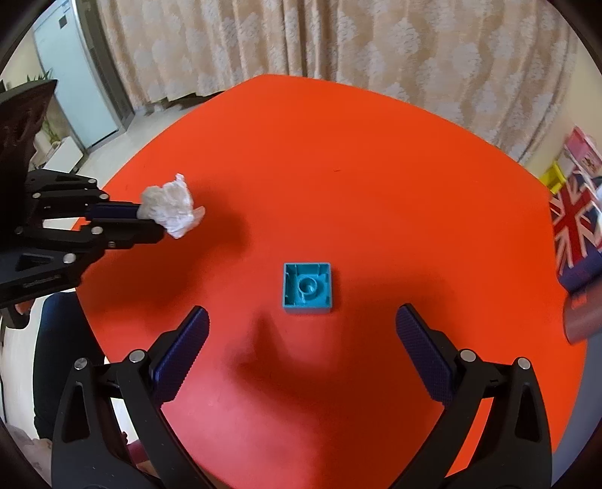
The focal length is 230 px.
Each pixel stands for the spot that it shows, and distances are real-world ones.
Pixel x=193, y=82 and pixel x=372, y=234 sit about 1.51 metres from each other.
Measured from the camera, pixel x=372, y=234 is 0.19 metres away.
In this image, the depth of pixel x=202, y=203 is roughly 0.22 metres.
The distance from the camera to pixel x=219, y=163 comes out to 0.25 metres.
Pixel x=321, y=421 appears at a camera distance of 0.12 metres.
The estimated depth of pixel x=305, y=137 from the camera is 0.26 metres.
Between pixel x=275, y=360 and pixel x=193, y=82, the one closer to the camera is pixel x=275, y=360.
